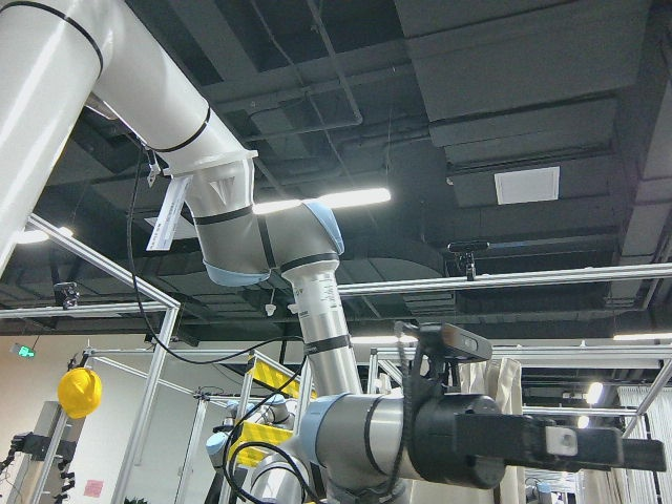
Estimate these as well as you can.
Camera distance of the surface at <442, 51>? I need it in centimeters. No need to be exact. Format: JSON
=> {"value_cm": 289}
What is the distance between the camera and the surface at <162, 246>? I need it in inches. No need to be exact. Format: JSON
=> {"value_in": 31}
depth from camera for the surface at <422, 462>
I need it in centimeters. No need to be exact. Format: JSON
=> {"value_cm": 47}
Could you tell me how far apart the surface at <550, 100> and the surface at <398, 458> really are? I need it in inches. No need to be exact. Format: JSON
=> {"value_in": 127}
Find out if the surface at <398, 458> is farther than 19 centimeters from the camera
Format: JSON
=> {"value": true}
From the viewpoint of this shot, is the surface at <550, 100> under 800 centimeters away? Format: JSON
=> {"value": true}
